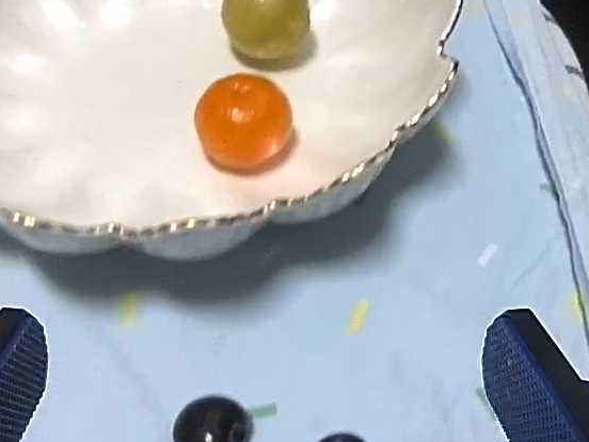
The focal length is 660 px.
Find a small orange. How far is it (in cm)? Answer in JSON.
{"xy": [244, 123], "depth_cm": 29.1}
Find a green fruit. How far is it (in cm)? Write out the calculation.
Position in the image: (265, 15)
Endpoints: (221, 16), (308, 16)
Size in the image = 308 - 221 = 87 px
Real size ≈ 4.6 cm
Distance = focal length · real size / size in the image = 660 · 4.6 / 87 = 34.9 cm
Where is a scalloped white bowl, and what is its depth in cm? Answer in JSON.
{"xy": [63, 79], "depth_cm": 35.8}
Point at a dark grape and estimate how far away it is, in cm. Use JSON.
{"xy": [210, 432], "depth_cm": 21.0}
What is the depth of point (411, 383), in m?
0.238
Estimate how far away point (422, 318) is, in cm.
25.7
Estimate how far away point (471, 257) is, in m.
0.276
